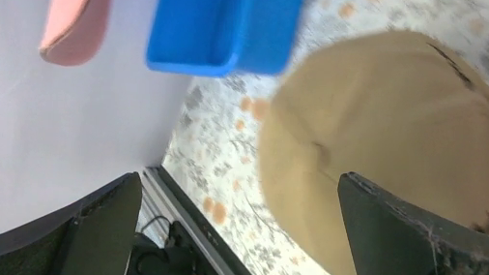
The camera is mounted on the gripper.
Operator: Along the approach vector, what's the offset from the TCP to the tan hat @ x=393, y=136? Round it.
Robot: 5 cm
Operator: Should the jaws be shifted right to match up with the tan hat @ x=393, y=136?
Robot: yes
